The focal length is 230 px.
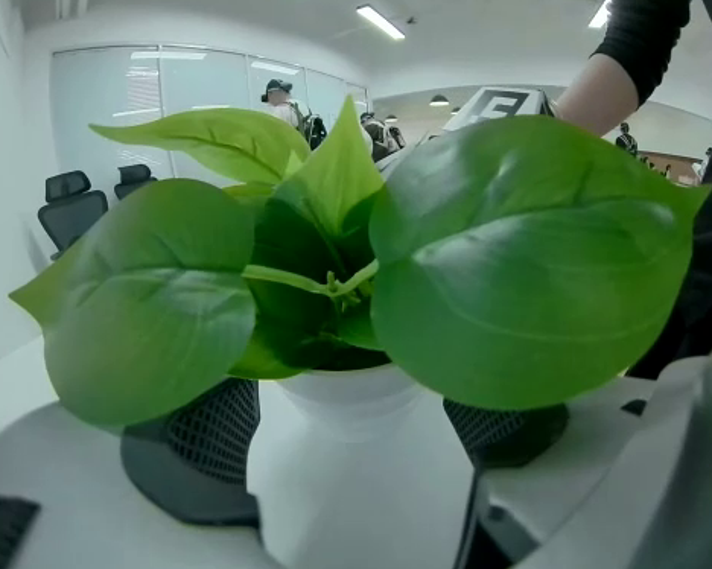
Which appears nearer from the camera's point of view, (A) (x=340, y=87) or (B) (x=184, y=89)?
(B) (x=184, y=89)

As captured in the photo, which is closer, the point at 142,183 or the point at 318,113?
the point at 142,183

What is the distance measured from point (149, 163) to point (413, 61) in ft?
16.149

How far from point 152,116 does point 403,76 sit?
4600 mm

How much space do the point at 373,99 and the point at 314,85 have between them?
1.993m

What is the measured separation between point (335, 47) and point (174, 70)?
2.910m

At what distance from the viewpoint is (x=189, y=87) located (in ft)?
4.948

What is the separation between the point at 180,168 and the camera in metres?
1.827

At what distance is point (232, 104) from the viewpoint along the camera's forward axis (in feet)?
6.439

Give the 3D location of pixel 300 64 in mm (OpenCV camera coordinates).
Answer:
(-821, -3220, 2409)

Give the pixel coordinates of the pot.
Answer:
[347, 487]

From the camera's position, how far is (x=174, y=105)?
148.9cm

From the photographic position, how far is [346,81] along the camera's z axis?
128.55 inches

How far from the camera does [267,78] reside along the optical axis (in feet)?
7.023

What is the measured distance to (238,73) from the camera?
6.009ft

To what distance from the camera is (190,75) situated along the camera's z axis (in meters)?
1.455

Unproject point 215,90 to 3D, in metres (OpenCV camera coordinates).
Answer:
(-1.582, -2.097, 1.736)
